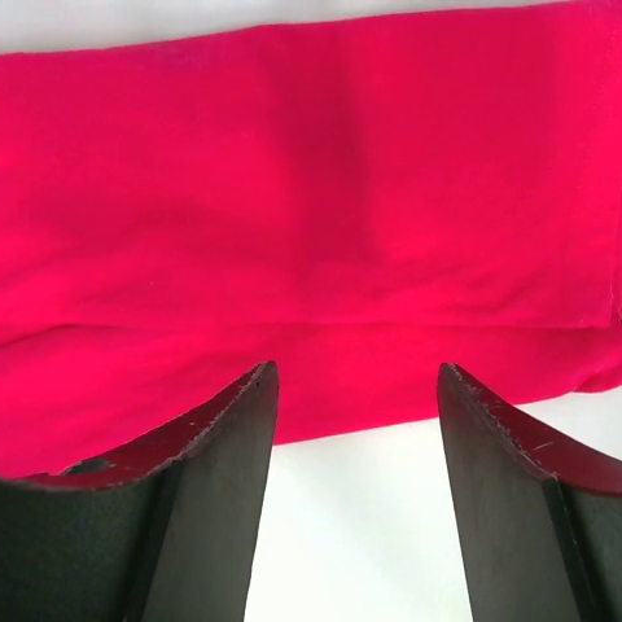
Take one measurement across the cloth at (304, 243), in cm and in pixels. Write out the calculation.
Actual size ≈ 20.3 cm
Edge pixels: (280, 25), (325, 434)
Size in the image = √((325 − 280)² + (434 − 25)²) = 411 px
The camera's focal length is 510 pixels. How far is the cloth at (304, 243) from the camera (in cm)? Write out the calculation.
Depth = focal length × actual size / size in the image = 510 × 20.3 / 411 = 25.2 cm
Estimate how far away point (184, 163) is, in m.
0.234
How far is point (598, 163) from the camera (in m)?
0.234
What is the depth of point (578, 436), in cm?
29.0
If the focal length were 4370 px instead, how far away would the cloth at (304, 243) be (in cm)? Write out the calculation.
Depth = focal length × actual size / size in the image = 4370 × 20.3 / 411 = 215.8 cm
